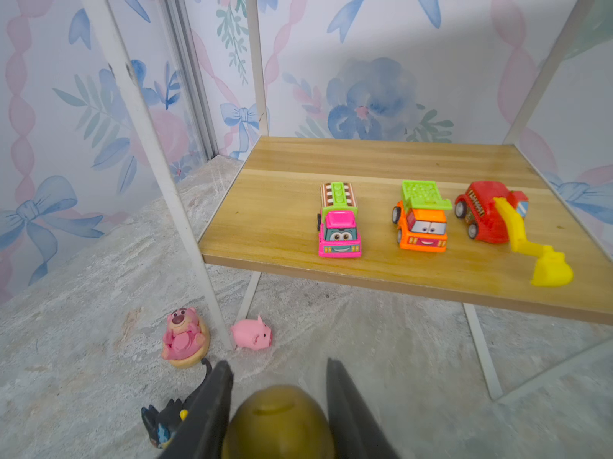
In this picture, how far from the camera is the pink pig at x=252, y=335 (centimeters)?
29.2 centimeters

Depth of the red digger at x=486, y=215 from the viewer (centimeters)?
19.6 centimeters

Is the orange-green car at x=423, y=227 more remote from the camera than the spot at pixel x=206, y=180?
no

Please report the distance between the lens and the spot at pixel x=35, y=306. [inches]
13.2 inches

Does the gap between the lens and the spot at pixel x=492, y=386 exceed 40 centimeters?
no

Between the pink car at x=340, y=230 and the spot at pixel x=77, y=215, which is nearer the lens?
the pink car at x=340, y=230

